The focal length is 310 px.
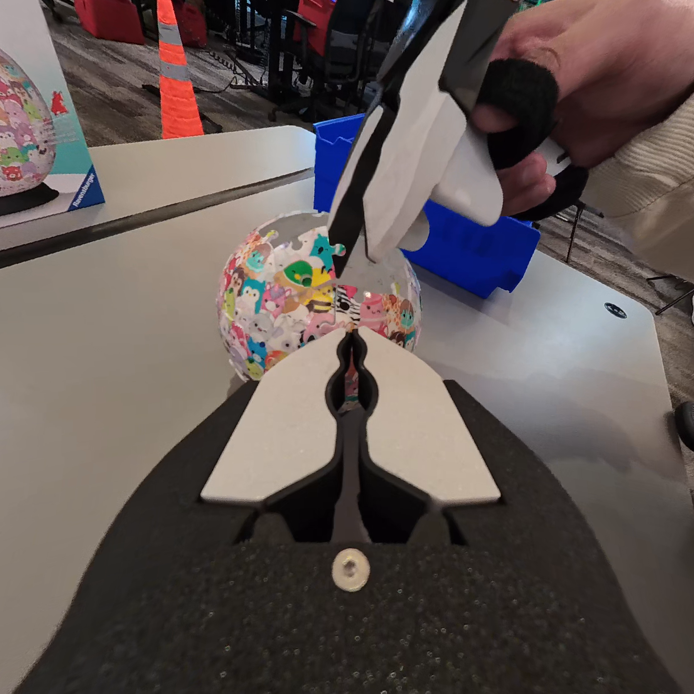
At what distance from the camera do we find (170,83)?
1.436m

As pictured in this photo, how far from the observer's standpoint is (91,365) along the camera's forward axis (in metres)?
0.221

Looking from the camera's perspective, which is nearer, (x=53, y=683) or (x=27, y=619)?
(x=53, y=683)

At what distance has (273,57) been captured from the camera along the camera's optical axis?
2738 mm

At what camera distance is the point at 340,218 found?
0.498 ft

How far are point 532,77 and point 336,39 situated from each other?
9.732ft

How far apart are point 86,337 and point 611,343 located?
56.7 centimetres

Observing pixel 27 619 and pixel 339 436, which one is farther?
pixel 27 619

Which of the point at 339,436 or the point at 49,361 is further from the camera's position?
the point at 49,361

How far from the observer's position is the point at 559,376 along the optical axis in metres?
0.332

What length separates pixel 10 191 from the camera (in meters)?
0.278

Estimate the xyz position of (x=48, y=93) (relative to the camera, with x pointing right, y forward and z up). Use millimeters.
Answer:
(-243, 266, 207)

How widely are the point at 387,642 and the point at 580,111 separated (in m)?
0.217

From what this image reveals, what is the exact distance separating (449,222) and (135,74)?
11.489 feet

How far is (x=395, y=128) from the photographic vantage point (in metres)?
0.118

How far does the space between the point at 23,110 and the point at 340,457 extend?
38.2 centimetres

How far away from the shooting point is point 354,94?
324.1 cm

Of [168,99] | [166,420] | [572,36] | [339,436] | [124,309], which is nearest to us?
[339,436]

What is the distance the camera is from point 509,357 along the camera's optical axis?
0.333 m

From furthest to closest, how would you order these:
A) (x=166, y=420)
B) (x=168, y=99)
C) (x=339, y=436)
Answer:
1. (x=168, y=99)
2. (x=166, y=420)
3. (x=339, y=436)

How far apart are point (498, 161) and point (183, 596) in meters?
0.169

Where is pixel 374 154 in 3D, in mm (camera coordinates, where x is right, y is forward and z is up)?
(14, 154, 94)

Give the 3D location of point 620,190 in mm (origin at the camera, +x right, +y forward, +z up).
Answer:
(155, 173, 88)
